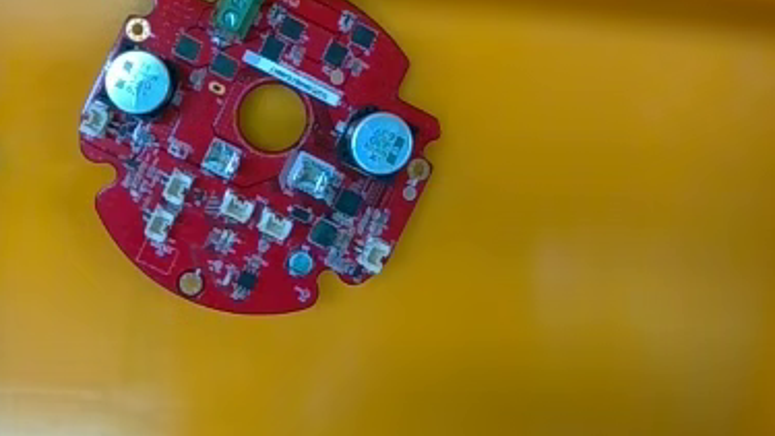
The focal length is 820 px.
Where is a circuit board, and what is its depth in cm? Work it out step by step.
Position in the image: (187, 195)
Edges: (102, 68), (407, 220)
Size in the image = sqrt((407 - 102)^2 + (220 - 68)^2) = 341 px
True size: about 9.0 cm
Distance = focal length * true size / size in the image = 820 * 9.0 / 341 = 21.6 cm
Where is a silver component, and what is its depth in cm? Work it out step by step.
Position in the image: (131, 79)
Edges: (114, 58), (160, 104)
Size in the image = sqrt((160 - 114)^2 + (104 - 58)^2) = 65 px
True size: about 1.5 cm
Distance = focal length * true size / size in the image = 820 * 1.5 / 65 = 18.9 cm
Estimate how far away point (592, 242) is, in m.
0.234
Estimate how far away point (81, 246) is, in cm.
23.0
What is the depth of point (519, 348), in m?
0.241
